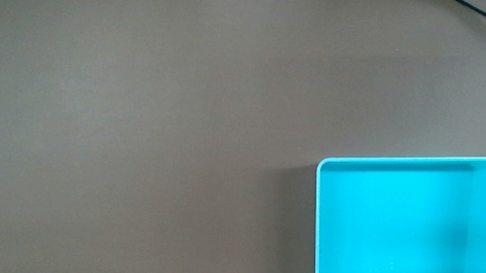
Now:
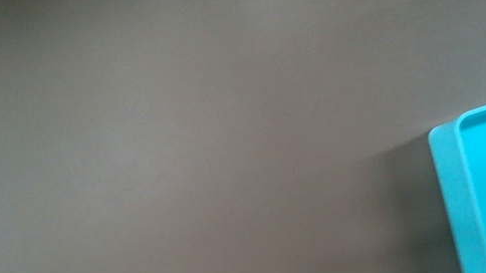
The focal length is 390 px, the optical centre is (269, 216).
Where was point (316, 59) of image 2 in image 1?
[247, 79]
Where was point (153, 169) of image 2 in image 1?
[91, 124]
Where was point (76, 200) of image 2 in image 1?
[20, 130]
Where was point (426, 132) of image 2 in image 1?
[317, 164]
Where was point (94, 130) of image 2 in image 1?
[52, 78]
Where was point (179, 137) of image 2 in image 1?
[120, 105]
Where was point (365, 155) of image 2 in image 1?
[264, 167]
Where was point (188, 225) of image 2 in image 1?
[108, 179]
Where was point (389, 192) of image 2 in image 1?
[275, 202]
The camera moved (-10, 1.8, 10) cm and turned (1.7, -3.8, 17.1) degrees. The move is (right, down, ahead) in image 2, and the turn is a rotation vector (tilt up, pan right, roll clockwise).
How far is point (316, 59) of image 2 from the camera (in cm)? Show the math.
Same point in image 1: (247, 79)
Lens distortion: small
Without the rotation = (247, 79) rotated by (-1.7, 3.8, -17.1) degrees = (236, 101)
Parallax in x = 236 - 316 = -80 px
Pixels from centre = 236 - 269 = -33 px
Depth = (focal length * move right - pixels from centre * move ahead) / parallax = (390 * (-10) - (-33) * 10) / (-80) = (-3900 - (-330)) / (-80) = -3570 / (-80) = 44.6 cm
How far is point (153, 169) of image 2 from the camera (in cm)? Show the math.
Same point in image 1: (91, 124)
Lens distortion: small
Without the rotation = (91, 124) rotated by (-1.7, 3.8, -17.1) degrees = (105, 189)
Parallax in x = 105 - 153 = -48 px
Pixels from centre = 105 - 269 = -164 px
Depth = (focal length * move right - pixels from centre * move ahead) / parallax = (390 * (-10) - (-164) * 10) / (-48) = (-3900 - (-1640)) / (-48) = -2260 / (-48) = 47.1 cm
